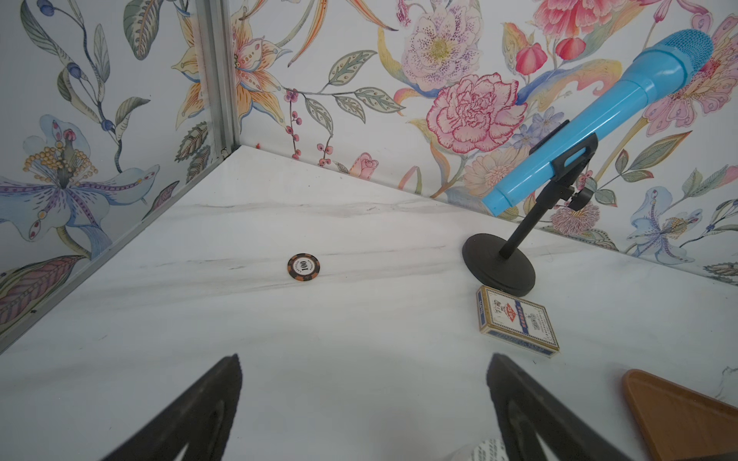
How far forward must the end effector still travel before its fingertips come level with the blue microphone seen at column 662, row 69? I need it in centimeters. Approx. 21.3cm.
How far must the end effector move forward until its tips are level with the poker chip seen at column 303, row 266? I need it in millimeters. Approx. 208mm.
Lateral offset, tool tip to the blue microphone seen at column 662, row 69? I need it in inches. Right by 10.9in.
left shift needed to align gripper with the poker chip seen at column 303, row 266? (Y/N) Y.
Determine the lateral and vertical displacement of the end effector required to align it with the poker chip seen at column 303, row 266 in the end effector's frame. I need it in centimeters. Left by 7.8cm, then down by 10.4cm.
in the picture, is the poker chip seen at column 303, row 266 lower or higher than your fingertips Higher.
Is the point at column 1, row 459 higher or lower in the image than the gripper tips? Lower.
